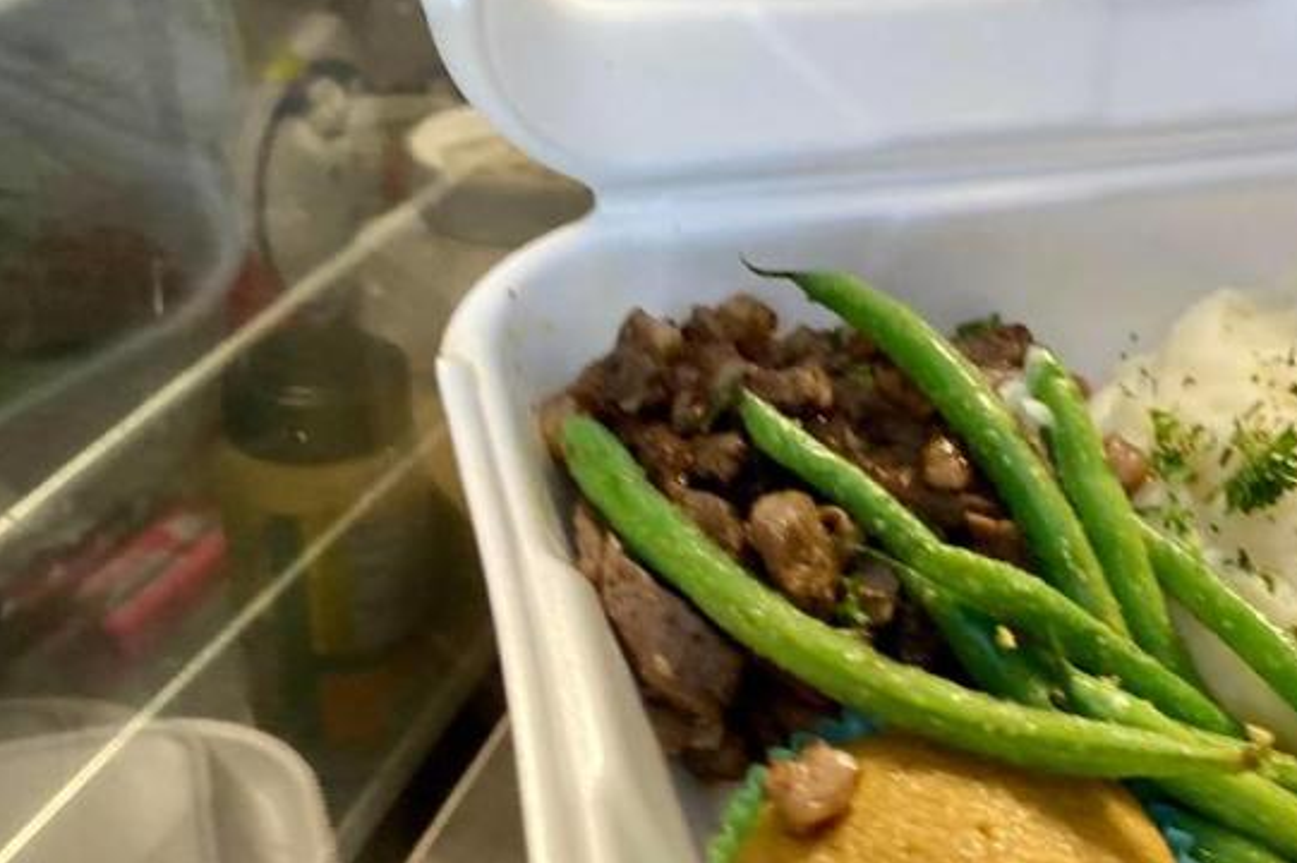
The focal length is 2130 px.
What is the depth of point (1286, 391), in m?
0.355
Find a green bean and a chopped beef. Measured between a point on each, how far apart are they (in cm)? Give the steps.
Green bean: pixel (852, 653), depth ≈ 30.6 cm
Chopped beef: pixel (768, 507), depth ≈ 32.3 cm
Offset across the image ≈ 2.5 cm
Depth offset = 32.3 − 30.6 = 1.7 cm
Total distance = √(offset across the image² + depth offset²) = √(2.5² + 1.7²) = 3.0 cm
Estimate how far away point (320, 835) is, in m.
0.334
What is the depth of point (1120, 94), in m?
0.380
